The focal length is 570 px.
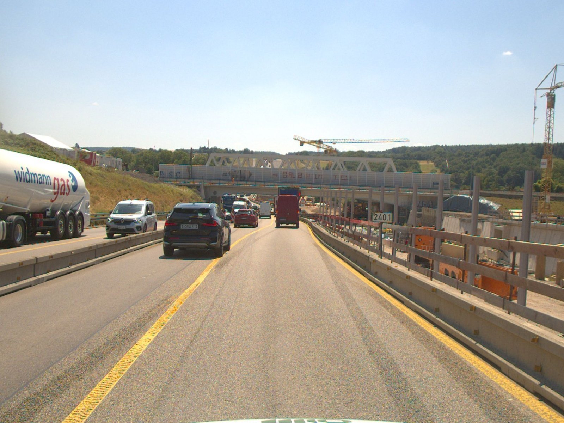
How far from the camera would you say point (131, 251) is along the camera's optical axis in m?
18.6

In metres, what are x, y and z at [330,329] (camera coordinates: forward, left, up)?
(7.22, -0.61, -1.43)

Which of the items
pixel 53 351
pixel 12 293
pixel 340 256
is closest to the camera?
pixel 53 351

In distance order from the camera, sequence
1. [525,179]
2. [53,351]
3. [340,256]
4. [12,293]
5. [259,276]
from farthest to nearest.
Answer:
1. [525,179]
2. [340,256]
3. [259,276]
4. [12,293]
5. [53,351]

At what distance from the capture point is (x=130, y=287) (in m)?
10.7

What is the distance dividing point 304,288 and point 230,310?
2886 millimetres

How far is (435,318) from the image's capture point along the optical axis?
8.04 m

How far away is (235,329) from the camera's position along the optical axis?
7208 millimetres

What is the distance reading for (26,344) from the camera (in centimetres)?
635

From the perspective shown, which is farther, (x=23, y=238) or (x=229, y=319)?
(x=23, y=238)

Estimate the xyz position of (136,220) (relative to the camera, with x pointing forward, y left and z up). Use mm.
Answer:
(27317, 6996, -434)

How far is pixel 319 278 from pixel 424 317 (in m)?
4.58

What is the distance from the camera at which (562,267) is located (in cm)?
5347

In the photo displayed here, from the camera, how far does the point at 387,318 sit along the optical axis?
8.06 metres

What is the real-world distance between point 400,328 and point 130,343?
11.2 feet

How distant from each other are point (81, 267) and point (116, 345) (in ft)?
25.4

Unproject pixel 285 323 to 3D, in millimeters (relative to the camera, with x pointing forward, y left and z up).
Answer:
(7591, -46, -1421)

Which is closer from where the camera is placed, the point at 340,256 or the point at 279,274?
the point at 279,274

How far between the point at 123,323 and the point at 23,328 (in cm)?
120

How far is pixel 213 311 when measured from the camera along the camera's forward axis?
8343mm

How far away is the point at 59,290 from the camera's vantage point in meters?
10.2

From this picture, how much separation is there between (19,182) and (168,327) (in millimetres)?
15732

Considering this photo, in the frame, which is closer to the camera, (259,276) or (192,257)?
(259,276)
